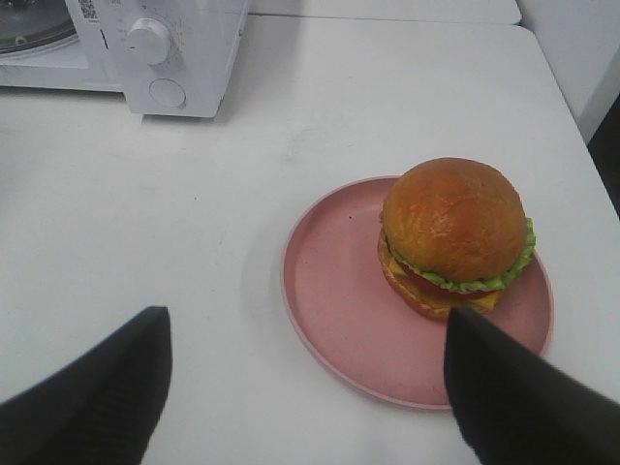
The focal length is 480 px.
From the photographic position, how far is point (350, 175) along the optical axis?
0.486 metres

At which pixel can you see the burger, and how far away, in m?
(454, 237), 0.314 m

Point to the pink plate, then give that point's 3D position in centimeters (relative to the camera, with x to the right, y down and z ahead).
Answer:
(334, 292), at (2.0, 6.4, 39.5)

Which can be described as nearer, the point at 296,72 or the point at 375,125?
the point at 375,125

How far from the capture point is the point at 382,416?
0.338 m

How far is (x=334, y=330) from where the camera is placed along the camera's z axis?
1.224ft

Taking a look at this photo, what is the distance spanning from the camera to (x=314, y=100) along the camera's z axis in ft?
1.853

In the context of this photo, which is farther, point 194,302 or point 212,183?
point 212,183

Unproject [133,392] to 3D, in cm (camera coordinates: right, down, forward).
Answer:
(-3.4, 3.5, 9.4)

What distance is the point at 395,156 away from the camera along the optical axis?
50.5 centimetres

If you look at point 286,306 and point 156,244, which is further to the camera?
point 156,244

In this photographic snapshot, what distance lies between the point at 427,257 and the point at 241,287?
158 mm

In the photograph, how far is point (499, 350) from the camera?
3.78 inches

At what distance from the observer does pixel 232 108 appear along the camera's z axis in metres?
0.552

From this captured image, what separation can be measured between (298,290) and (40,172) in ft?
0.958

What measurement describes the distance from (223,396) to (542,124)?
0.440 metres

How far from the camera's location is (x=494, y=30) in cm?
66.8

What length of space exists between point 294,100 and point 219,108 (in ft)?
0.286

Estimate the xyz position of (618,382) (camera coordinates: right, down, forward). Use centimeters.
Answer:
(22.4, 12.2, 35.5)
